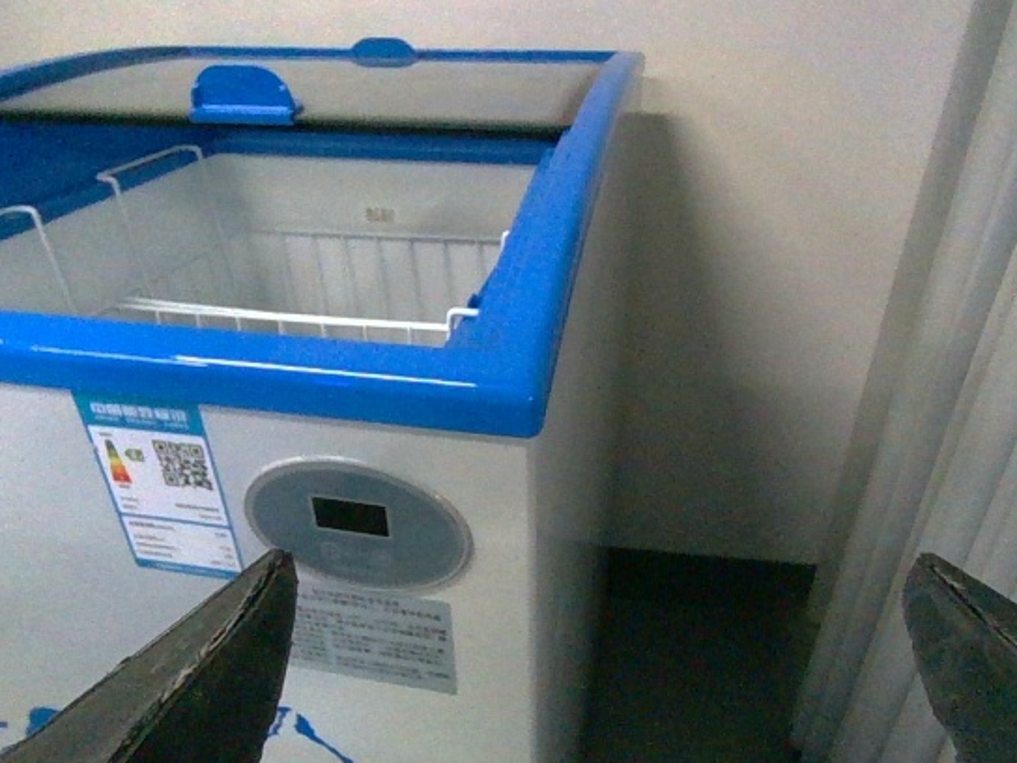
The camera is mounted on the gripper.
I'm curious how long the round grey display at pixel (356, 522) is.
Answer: 10.5 centimeters
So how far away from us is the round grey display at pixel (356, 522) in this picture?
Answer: 35.7 centimeters
